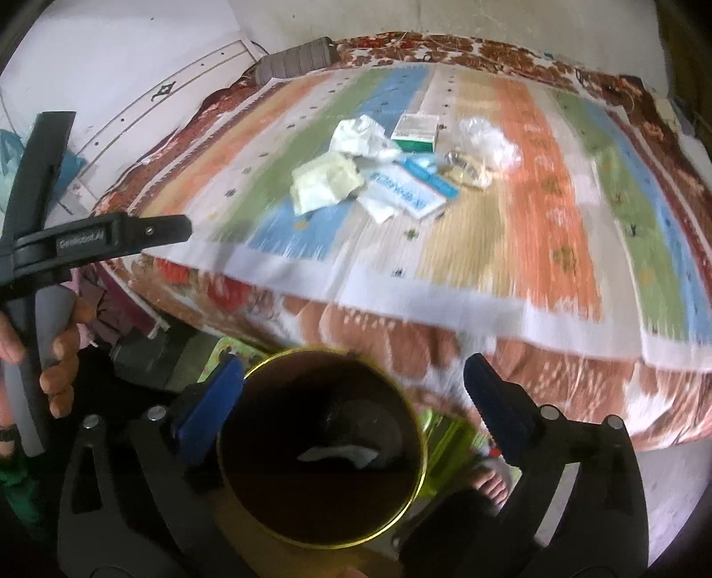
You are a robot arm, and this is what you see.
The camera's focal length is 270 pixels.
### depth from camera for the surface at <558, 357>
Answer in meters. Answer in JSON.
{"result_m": 0.198}

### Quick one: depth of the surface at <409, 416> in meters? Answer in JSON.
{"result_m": 0.254}

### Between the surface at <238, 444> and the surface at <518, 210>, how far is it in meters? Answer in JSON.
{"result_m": 0.475}

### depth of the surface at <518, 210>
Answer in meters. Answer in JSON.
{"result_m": 0.296}

